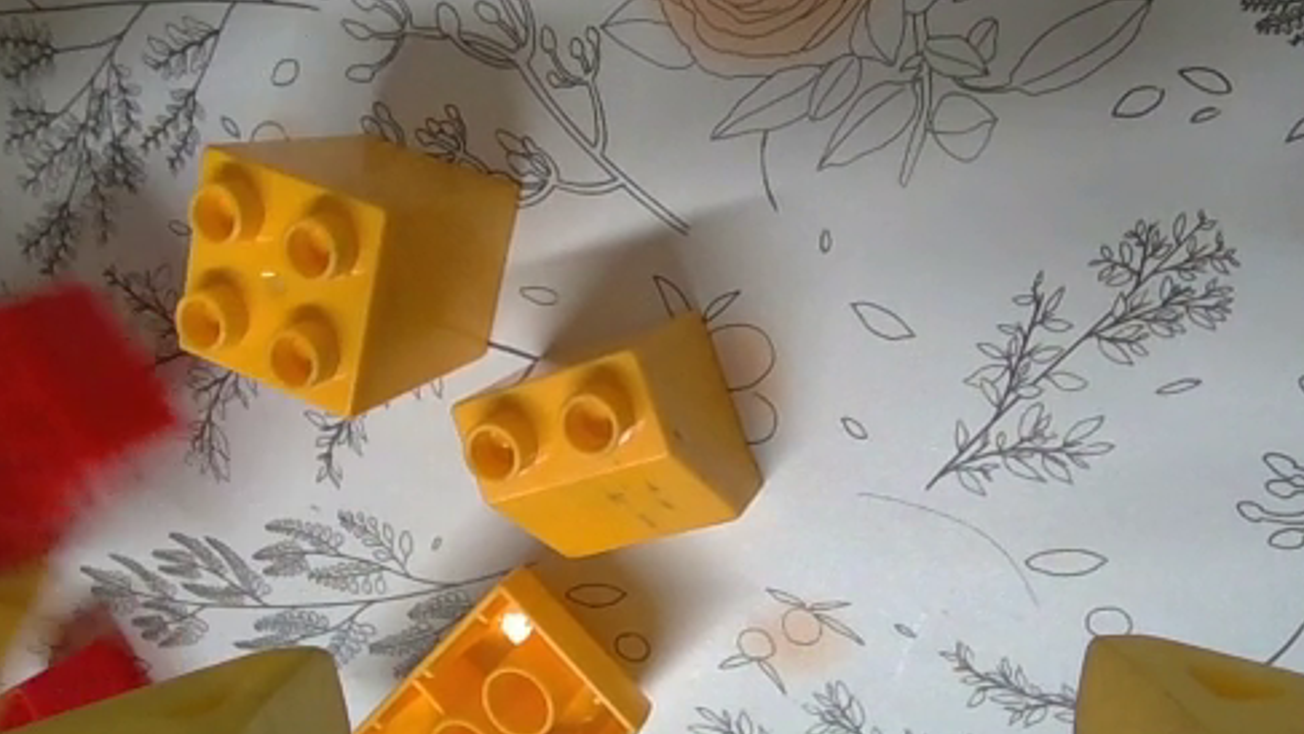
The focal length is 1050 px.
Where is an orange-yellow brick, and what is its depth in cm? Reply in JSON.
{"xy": [617, 451], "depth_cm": 14.6}
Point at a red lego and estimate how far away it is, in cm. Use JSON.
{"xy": [44, 397], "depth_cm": 16.3}
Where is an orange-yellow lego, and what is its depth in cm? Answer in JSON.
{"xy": [510, 713], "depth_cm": 16.9}
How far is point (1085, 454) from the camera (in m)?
0.153
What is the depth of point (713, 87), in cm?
16.1
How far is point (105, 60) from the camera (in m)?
0.199
